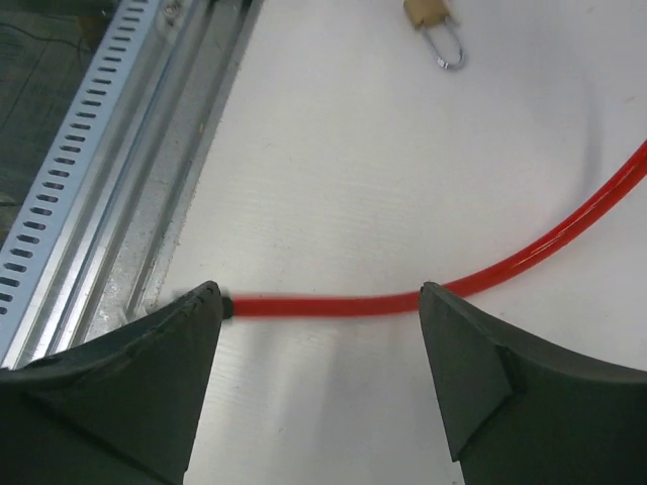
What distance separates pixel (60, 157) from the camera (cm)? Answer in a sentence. The depth is 30.7 centimeters.
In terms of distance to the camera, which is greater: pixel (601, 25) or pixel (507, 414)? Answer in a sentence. Pixel (601, 25) is more distant.
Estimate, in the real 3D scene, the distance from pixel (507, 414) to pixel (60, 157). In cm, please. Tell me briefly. approx 35.1 centimeters
